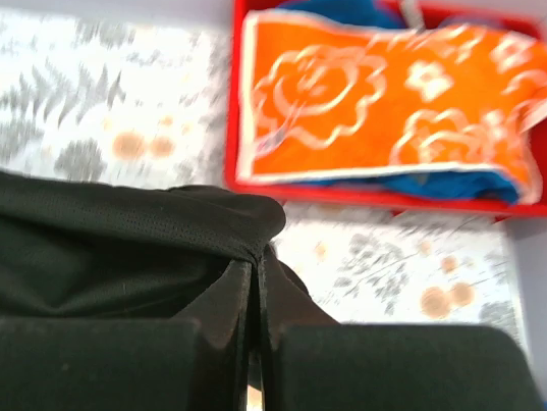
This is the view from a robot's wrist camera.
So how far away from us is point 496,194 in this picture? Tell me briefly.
Seen from the camera, point 496,194 lies at a depth of 46.9 cm.

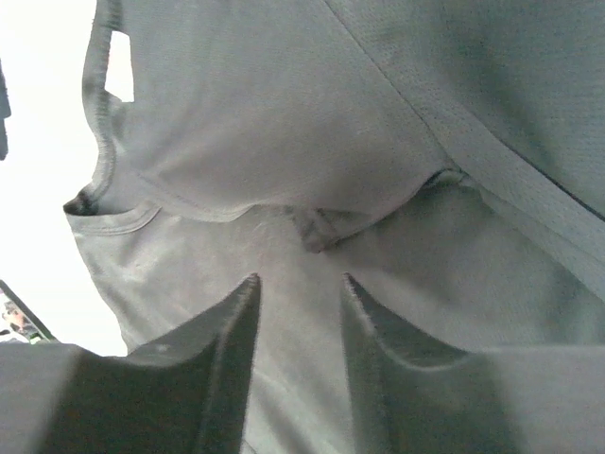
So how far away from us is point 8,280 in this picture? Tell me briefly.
Seen from the camera, point 8,280 lies at a depth of 43.5 cm.

